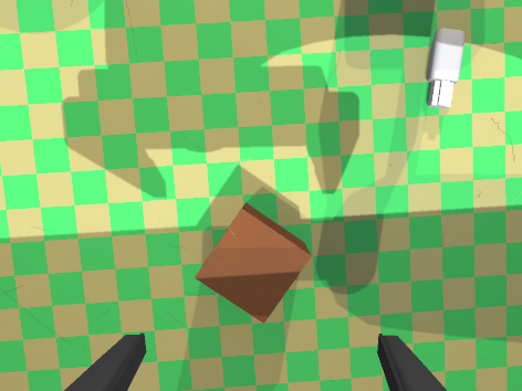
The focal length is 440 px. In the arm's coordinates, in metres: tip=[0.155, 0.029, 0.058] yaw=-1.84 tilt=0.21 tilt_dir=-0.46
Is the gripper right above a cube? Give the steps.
Cube: pixel (254, 263)
Where the gripper would land: (262, 296)
Gap right in the image ≈ -0.004 m
Gap up in the image ≈ 0.019 m
Image right, in the arm's axes = (cos(yaw), sin(yaw)) = (cos(-1.84), sin(-1.84)) = (-0.266, -0.964)
Image up, in the arm's axes = (-sin(yaw), cos(yaw)) = (0.964, -0.266)
Move = gap right × image right + gap up × image up = -0.004 × (-0.266, -0.964) + 0.019 × (0.964, -0.266) = (0.019, -0.001) m
Target = tip + move = (0.155, 0.029) + (0.019, -0.001) = (0.174, 0.028) m
Length of the move = √(0.019² + (-0.001)²) = 0.019 m
Lined up (within 0.02 m)? 0.019 < 0.02, so yes
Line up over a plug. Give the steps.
Plug: pixel (445, 65)
Where the gripper would land: (262, 296)
Gap right in the image ≈ 0.109 m
Gap up in the image ≈ 0.131 m
Image right, in the arm's axes = (cos(yaw), sin(yaw)) = (cos(-1.84), sin(-1.84)) = (-0.266, -0.964)
Image up, in the arm's axes = (-sin(yaw), cos(yaw)) = (0.964, -0.266)
Move = gap right × image right + gap up × image up = 0.109 × (-0.266, -0.964) + 0.131 × (0.964, -0.266) = (0.097, -0.140) m
Target = tip + move = (0.155, 0.029) + (0.097, -0.140) = (0.252, -0.111) m
Length of the move = √(0.097² + (-0.140)²) = 0.170 m
Already lined up (within 0.02 m)? 0.170 ≥ 0.02, so no
